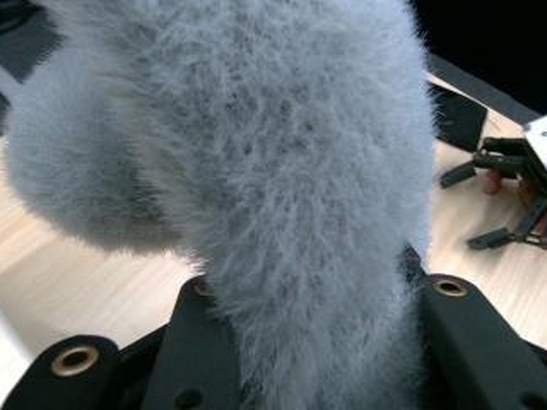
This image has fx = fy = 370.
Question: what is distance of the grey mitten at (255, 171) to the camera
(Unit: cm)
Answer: 6.0 cm

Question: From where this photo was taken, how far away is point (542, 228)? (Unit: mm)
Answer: 368 mm

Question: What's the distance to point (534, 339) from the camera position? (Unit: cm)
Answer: 36.0 cm

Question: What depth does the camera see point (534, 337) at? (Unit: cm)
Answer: 36.1 cm

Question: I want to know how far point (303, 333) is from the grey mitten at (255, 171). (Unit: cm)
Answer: 2.9 cm

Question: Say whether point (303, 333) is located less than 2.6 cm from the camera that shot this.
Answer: no

